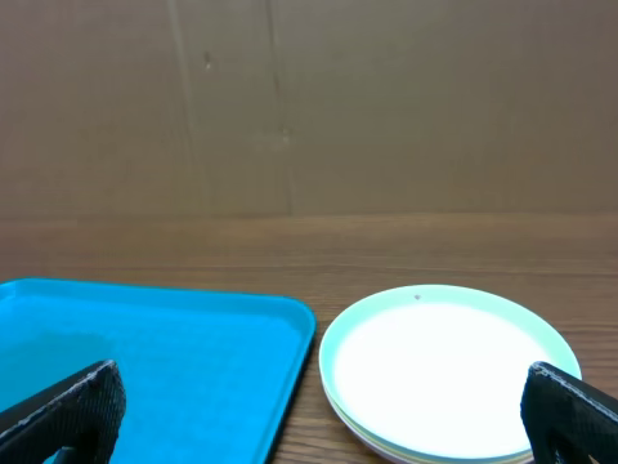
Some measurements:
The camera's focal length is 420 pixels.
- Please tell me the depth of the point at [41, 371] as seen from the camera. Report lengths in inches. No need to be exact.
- Looks like 15 inches.
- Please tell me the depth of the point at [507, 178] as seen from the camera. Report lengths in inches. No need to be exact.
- Looks like 22 inches.
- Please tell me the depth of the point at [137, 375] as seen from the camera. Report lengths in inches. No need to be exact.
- Looks like 14 inches.
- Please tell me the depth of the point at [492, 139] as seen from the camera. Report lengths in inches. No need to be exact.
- Looks like 21 inches.
